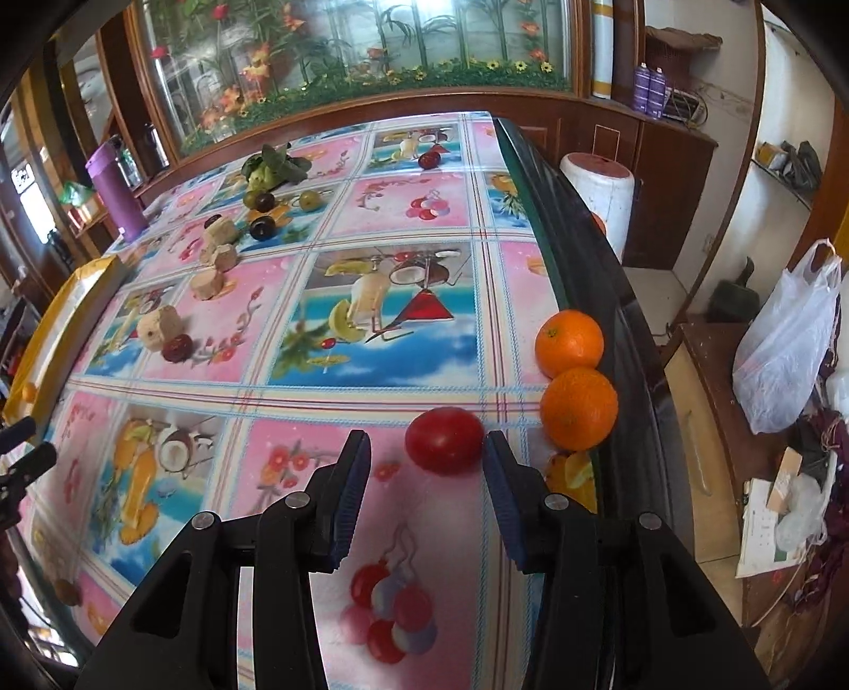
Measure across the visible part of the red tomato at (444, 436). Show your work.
True span ≈ 2.8 cm
Opposite edges: (437, 473), (450, 406)
Span in the image = √((450 - 437)² + (473 - 406)²) = 68 px
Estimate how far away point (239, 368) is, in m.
0.188
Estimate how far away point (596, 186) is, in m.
0.825
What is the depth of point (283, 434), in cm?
15.7
